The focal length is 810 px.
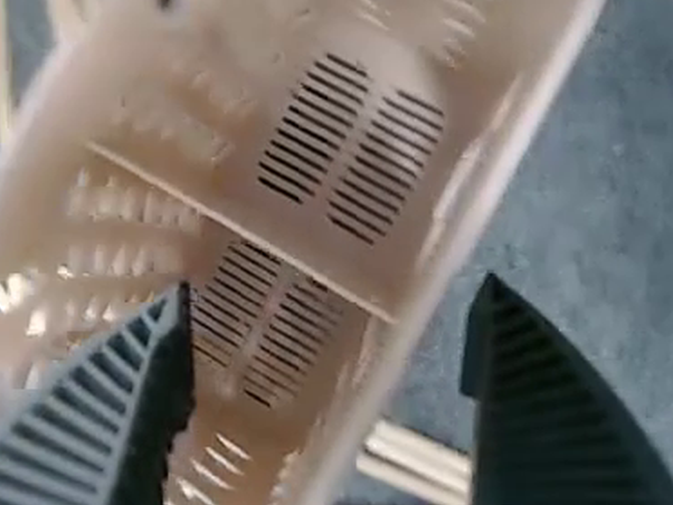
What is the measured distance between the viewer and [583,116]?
28.2 cm

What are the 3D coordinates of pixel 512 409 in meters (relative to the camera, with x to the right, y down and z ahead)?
(0.021, 0.019, 0.103)

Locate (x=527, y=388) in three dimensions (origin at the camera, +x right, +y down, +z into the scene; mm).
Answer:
(24, 17, 107)

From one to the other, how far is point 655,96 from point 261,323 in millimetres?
156

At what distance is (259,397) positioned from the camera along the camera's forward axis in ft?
0.989

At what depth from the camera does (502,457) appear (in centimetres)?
9.5

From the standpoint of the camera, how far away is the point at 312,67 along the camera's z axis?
0.284 meters

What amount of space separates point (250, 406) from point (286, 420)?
0.014 meters

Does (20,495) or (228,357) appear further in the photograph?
(228,357)

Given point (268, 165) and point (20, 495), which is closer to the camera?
point (20, 495)

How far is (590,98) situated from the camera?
282mm

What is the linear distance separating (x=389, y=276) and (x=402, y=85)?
0.217 ft

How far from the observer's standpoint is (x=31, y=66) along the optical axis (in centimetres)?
31.4

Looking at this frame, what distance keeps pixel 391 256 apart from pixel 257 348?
60 mm

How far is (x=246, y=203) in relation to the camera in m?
0.293

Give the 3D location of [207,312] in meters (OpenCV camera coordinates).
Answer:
(-0.048, 0.022, 0.303)

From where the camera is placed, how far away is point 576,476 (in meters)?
0.092

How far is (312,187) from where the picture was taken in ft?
0.952

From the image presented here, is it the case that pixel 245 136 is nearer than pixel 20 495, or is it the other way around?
pixel 20 495

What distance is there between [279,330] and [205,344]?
2.9 centimetres
